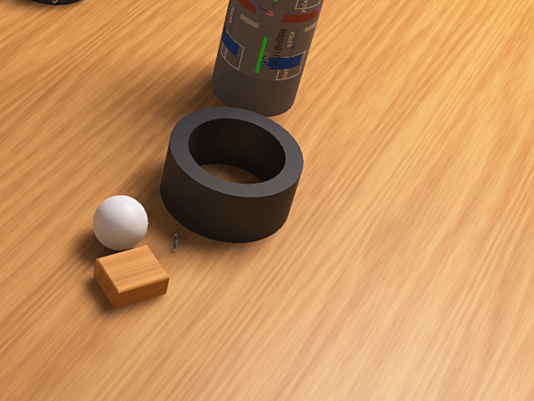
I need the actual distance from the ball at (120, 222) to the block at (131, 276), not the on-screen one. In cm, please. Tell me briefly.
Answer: approx 4.1 centimetres
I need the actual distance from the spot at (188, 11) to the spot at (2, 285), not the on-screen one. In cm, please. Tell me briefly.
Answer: approx 39.4 centimetres
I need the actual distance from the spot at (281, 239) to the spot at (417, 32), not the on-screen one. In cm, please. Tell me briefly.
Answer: approx 35.6 centimetres
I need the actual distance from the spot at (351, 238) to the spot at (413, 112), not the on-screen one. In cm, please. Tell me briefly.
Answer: approx 19.2 centimetres
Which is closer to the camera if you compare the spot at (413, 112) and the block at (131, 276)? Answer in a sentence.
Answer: The block at (131, 276) is nearer the lens.
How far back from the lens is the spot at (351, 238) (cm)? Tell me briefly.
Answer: 92.1 centimetres from the camera.
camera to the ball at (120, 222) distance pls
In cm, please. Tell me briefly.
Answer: Around 83.0 centimetres.
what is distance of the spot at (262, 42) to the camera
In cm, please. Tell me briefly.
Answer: Roughly 95.8 centimetres.
